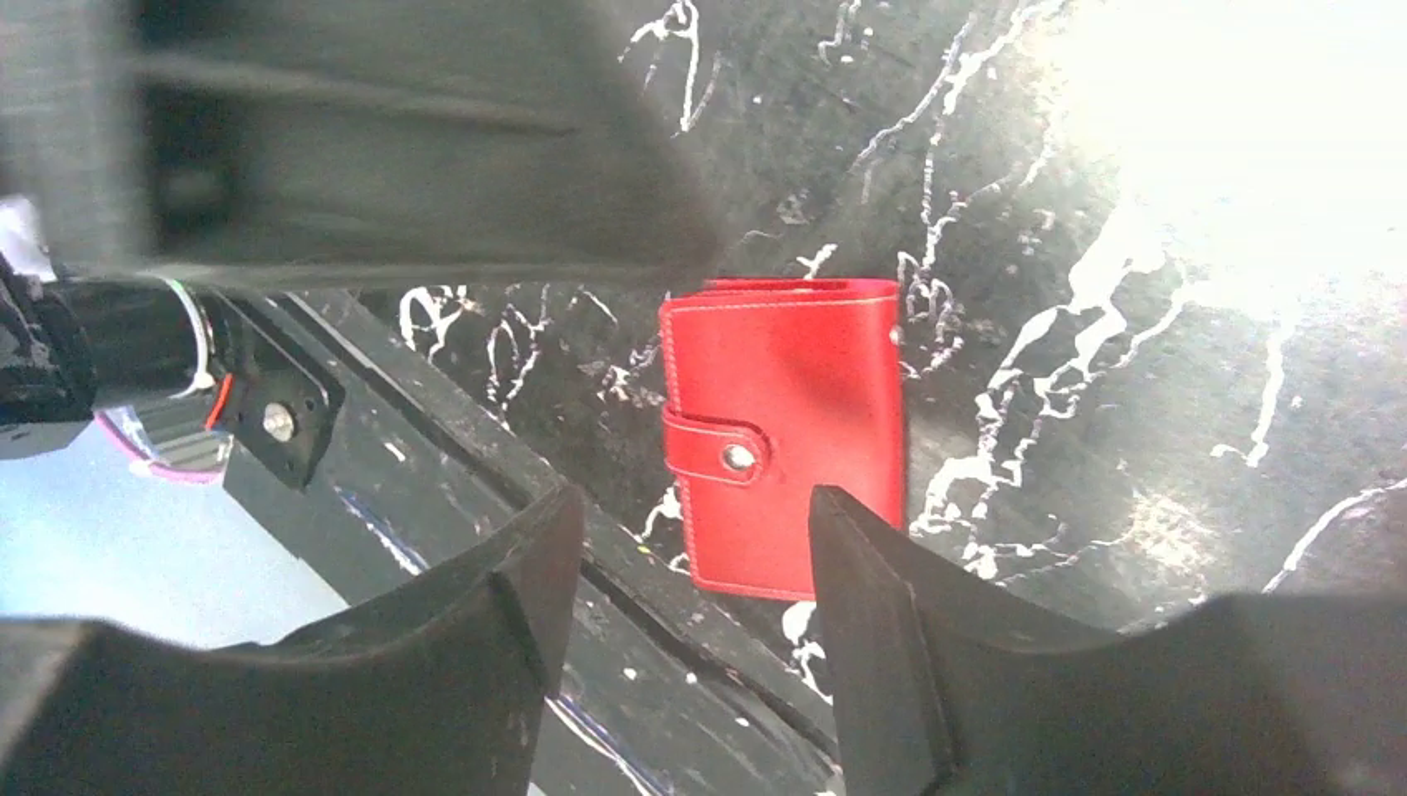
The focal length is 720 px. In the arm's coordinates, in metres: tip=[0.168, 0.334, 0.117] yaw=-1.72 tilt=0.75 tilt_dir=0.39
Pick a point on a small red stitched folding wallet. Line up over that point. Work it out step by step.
Small red stitched folding wallet: pixel (783, 410)
Where the gripper would land: (816, 404)
Offset right in the image ≈ -0.011 m
Offset up in the image ≈ -0.003 m
Image right, in the arm's axes = (cos(yaw), sin(yaw)) = (cos(-1.72), sin(-1.72)) = (-0.149, -0.989)
Image up, in the arm's axes = (-sin(yaw), cos(yaw)) = (0.989, -0.149)
Move = offset right × image right + offset up × image up = -0.011 × (-0.149, -0.989) + (-0.003) × (0.989, -0.149) = (-0.001, 0.011) m
Goal = tip + move = (0.168, 0.334) + (-0.001, 0.011) = (0.167, 0.345) m
Length of the move = √((-0.001)² + 0.011²) = 0.011 m
Lined up already (within 0.02 m)? 0.011 < 0.02, so yes
